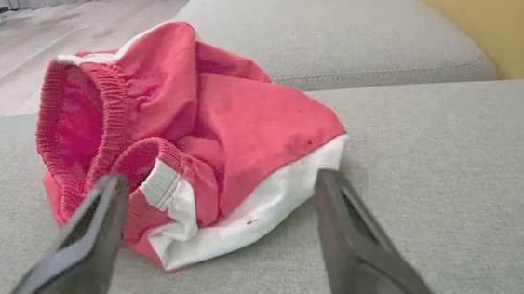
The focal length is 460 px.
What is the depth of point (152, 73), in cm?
29.1
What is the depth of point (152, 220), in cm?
25.1
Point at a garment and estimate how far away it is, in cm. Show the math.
Position in the image: (165, 112)
Endpoints: (44, 78), (285, 216)
Span in pixels = √((285 - 44)² + (216 - 78)²) = 278 px
Real span ≈ 16.9 cm
Depth = focal length × real span / span in pixels = 460 × 16.9 / 278 = 28.0 cm
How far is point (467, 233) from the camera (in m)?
0.245
